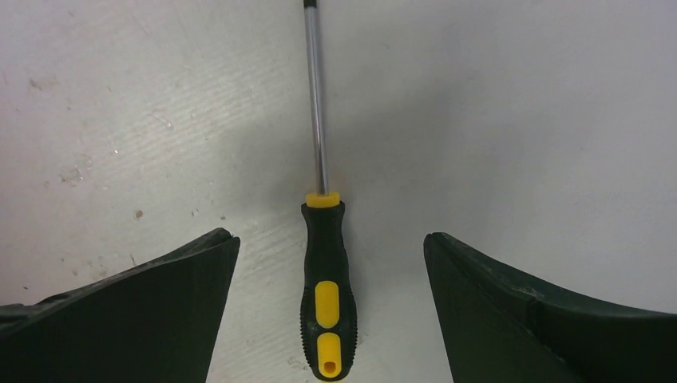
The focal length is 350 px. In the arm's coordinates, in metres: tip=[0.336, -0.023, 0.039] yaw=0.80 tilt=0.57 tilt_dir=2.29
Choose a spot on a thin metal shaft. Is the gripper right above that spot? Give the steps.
Thin metal shaft: pixel (318, 159)
Spot straight below the gripper: (327, 215)
Error right in the picture ~ -0.005 m
Error up in the picture ~ 0.025 m
Picture right, in the arm's axes = (cos(yaw), sin(yaw)) = (cos(0.80), sin(0.80)) = (0.697, 0.717)
Picture up, in the arm's axes = (-sin(yaw), cos(yaw)) = (-0.717, 0.697)
Move = error right * picture right + error up * picture up = -0.005 * (0.697, 0.717) + 0.025 * (-0.717, 0.697) = (-0.021, 0.014) m
New position = tip + move = (0.336, -0.023) + (-0.021, 0.014) = (0.315, -0.009) m
Length of the move = sqrt((-0.021)**2 + 0.014**2) = 0.025 m
Lined up (within 0.02 m)? 0.025 >= 0.02, so no
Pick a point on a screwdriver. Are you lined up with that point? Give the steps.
Screwdriver: pixel (327, 302)
Spot straight below the gripper: (327, 215)
Error right in the picture ~ -0.001 m
Error up in the picture ~ -0.041 m
Picture right, in the arm's axes = (cos(yaw), sin(yaw)) = (cos(0.80), sin(0.80)) = (0.697, 0.717)
Picture up, in the arm's axes = (-sin(yaw), cos(yaw)) = (-0.717, 0.697)
Move = error right * picture right + error up * picture up = -0.001 * (0.697, 0.717) + (-0.041) * (-0.717, 0.697) = (0.029, -0.029) m
New position = tip + move = (0.336, -0.023) + (0.029, -0.029) = (0.365, -0.052) m
Length of the move = sqrt(0.029**2 + (-0.029)**2) = 0.041 m
Lined up (within 0.02 m)? 0.041 >= 0.02, so no
